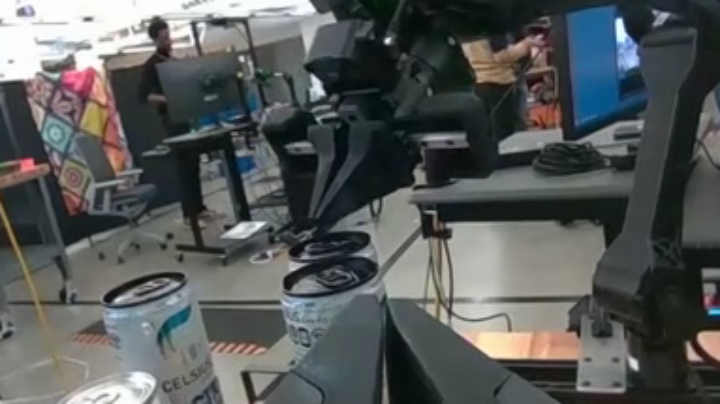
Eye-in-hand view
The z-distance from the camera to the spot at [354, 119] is 443 millimetres.
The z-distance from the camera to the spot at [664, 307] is 614 millimetres.
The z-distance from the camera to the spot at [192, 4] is 5177 millimetres.
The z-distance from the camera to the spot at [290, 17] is 5536 millimetres.
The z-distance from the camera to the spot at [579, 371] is 701 millimetres.
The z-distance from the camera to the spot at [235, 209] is 4619 millimetres.
